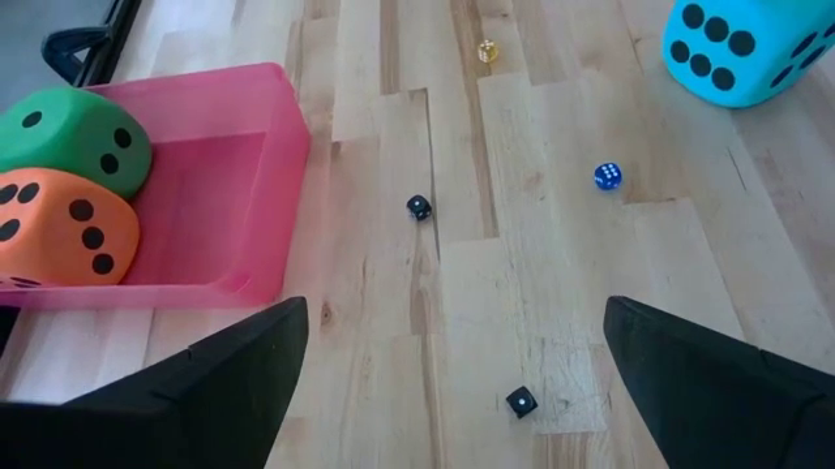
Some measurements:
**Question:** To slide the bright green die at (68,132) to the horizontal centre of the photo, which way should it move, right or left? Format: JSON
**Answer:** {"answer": "right"}

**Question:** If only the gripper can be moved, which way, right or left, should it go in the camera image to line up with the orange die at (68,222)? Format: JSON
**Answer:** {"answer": "left"}

